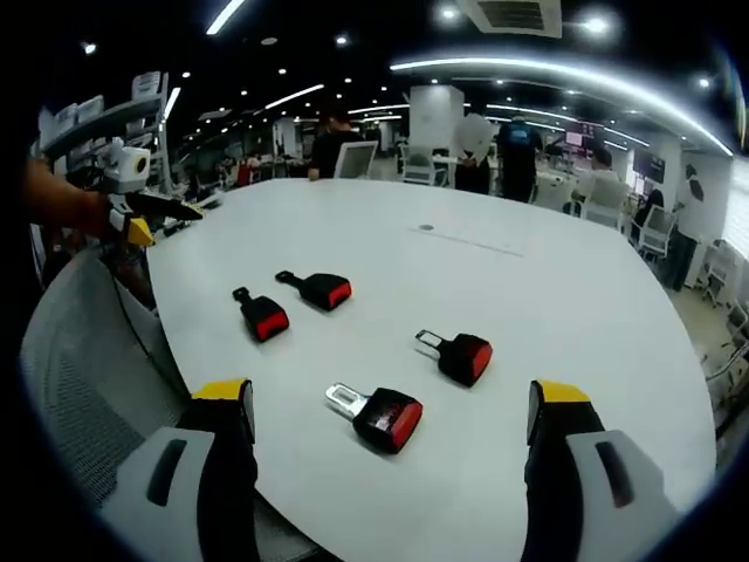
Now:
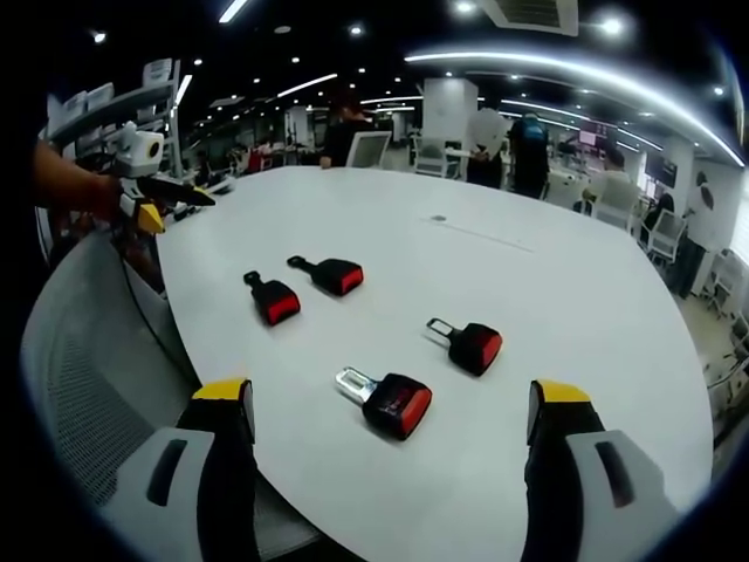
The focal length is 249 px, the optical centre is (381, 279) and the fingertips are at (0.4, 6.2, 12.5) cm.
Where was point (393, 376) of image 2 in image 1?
[383, 390]
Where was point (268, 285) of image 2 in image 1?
[257, 301]
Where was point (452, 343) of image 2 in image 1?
[441, 355]
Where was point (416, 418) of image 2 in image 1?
[407, 432]
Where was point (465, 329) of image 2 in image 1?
[454, 340]
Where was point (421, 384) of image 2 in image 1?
[411, 398]
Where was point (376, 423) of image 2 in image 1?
[367, 437]
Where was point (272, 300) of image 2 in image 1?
[261, 316]
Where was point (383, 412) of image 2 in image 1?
[373, 427]
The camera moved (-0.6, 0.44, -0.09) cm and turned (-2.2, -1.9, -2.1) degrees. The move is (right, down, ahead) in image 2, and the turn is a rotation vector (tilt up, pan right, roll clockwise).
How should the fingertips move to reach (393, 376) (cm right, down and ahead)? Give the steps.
Match in image 1: (383, 390)
Lens distortion: small
Without the rotation = (383, 390) rotated by (2.2, 1.9, 2.1) degrees = (387, 379)
Disparity in x = 387 - 393 = -6 px, too small to triangulate
Estimated depth ≈ 21.0 cm
Right of the camera ≈ 1.1 cm
Down from the camera ≈ 8.6 cm
Offset = (right, down, depth) - fingertips = (1.1, 8.6, 21.0) - (0.4, 6.2, 12.5) = (0.7, 2.4, 8.5) cm
Between the fingers? no
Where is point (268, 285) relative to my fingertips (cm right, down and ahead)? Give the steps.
Match in image 1: (257, 301)
Lens distortion: small
Without the rotation = (257, 301) rotated by (2.2, 1.9, 2.1) degrees = (267, 287)
Disparity in y = 287 - 285 = 2 px, too small to triangulate
Estimated depth ≈ 32.5 cm
Right of the camera ≈ -15.8 cm
Down from the camera ≈ 0.8 cm
Offset = (right, down, depth) - fingertips = (-15.8, 0.8, 32.5) - (0.4, 6.2, 12.5) = (-16.2, -5.4, 20.0) cm
Between the fingers? no
